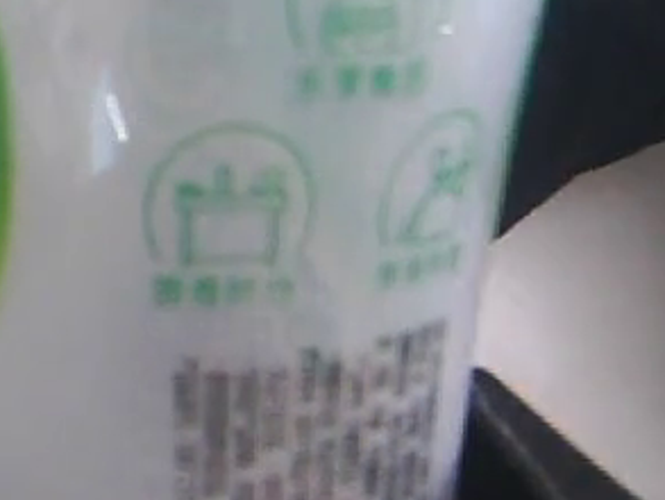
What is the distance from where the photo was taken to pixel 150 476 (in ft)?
0.27

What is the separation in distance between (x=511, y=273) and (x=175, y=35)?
17.10 inches

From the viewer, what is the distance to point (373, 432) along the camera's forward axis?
8.8cm

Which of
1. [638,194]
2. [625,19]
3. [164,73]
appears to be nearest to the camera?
[164,73]

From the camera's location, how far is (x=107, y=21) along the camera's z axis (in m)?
0.07

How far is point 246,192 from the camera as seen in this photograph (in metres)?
0.08

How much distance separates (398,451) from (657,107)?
33.7 cm

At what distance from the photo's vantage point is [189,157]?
0.245 ft

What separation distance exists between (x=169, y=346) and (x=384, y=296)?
0.054 feet

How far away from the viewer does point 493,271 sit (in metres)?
0.49

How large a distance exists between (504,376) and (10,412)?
0.42 metres

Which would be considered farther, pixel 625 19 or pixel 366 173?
pixel 625 19

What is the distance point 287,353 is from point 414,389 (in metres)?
0.01

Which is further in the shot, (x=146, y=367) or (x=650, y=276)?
(x=650, y=276)

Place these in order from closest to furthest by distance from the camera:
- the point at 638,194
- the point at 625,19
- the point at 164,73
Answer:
the point at 164,73
the point at 625,19
the point at 638,194

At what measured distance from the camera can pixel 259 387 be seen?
0.269ft

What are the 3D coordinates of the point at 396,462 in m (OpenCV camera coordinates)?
(0.005, 0.016, 0.091)

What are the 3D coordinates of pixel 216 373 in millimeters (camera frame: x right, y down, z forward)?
(-8, 9, 81)

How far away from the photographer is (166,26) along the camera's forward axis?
0.235 feet

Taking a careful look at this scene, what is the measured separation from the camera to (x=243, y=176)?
7.6 cm

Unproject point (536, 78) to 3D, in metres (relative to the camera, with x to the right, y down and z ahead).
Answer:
(0.063, -0.054, 0.359)

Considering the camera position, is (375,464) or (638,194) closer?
(375,464)
